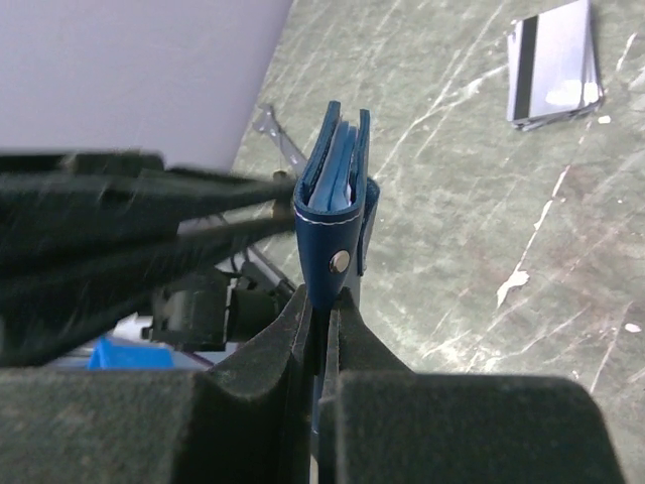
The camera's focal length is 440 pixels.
(1) What's the spatial distance between the surface at (157, 273) and the surface at (596, 24)?
[A] 0.347 metres
[B] 0.180 metres
Solution: A
(2) So how far away from us is the surface at (596, 24) in this picture?
[A] 0.457 metres
[B] 0.210 metres
[C] 0.142 metres
[D] 0.310 metres
Solution: D
(3) Would you say the surface at (511, 363) lies more than 0.2 metres from where the camera is?
[A] No
[B] Yes
Solution: B
